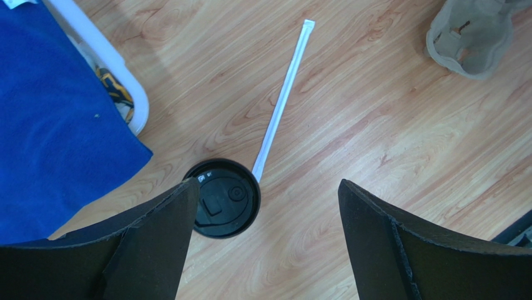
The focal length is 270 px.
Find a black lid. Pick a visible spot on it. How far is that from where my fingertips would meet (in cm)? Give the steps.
Where the fingertips would meet: at (268, 185), depth ≈ 14.9 cm
Black lid: at (230, 190), depth ≈ 28.2 cm
Ahead = object depth − fingertip depth = 28.2 − 14.9 = 13.3 cm
Right of the fingertips ≈ -4.1 cm
Down from the fingertips ≈ 2.1 cm
Straight-line distance = √(ahead² + right² + down²) = √(13.3² + (-4.1)² + 2.1²) = 14.1 cm
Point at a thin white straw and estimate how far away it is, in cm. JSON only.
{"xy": [309, 23], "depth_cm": 38.0}
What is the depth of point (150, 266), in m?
0.09
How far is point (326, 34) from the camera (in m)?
0.38
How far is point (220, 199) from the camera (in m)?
0.28
